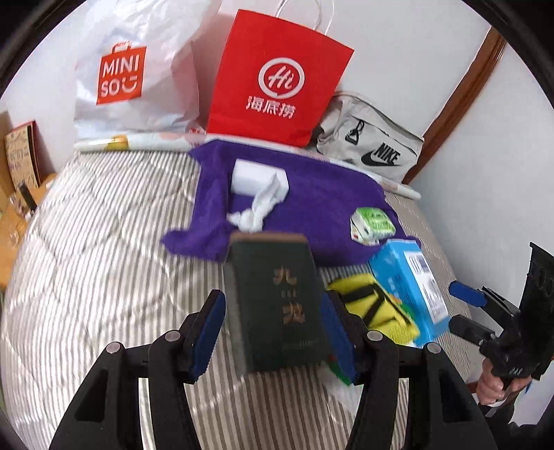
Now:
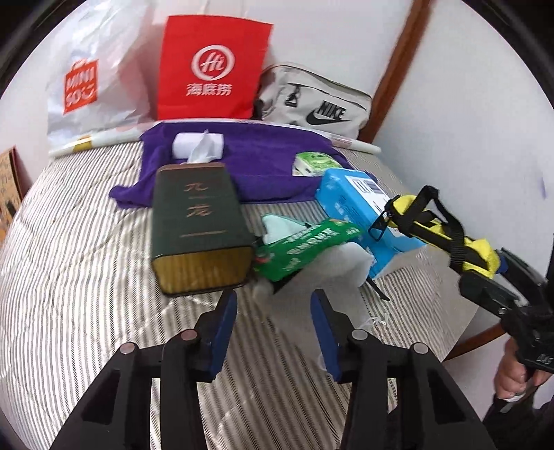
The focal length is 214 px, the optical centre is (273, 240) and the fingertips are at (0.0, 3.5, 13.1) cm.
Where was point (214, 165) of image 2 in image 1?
[297, 240]
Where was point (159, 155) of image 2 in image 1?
[221, 195]
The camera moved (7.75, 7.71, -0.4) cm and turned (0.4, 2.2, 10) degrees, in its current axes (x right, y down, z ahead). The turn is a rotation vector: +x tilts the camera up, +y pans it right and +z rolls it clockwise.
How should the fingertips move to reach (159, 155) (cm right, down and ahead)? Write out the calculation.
In image 1: (221, 195)
Lens distortion: too large to triangulate
Depth ≈ 24.7 cm
Right of the camera ≈ -15.7 cm
Down from the camera ≈ -11.7 cm
Offset = (right, down, depth) - fingertips = (-15.7, -11.7, 24.7) - (0.0, 3.5, 13.1) = (-15.7, -15.2, 11.6) cm
If I closed now, would that point be between the fingertips? no
